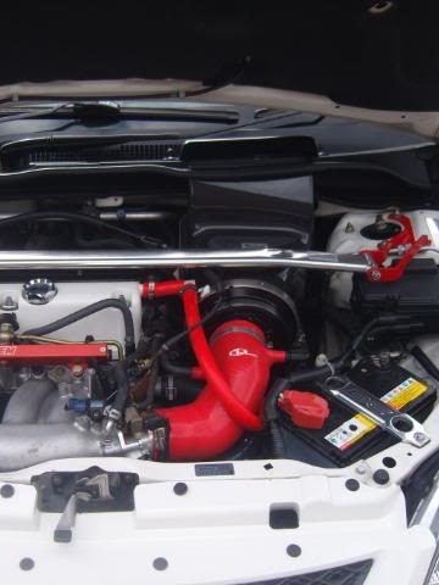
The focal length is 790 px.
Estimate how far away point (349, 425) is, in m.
1.262
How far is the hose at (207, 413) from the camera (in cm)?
132.8
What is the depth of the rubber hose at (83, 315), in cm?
129.8
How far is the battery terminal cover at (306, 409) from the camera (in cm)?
123.2
